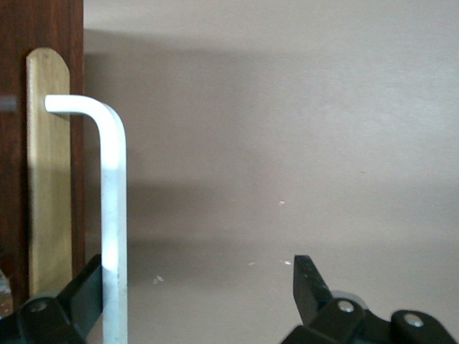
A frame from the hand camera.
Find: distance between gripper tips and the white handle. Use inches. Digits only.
3.4

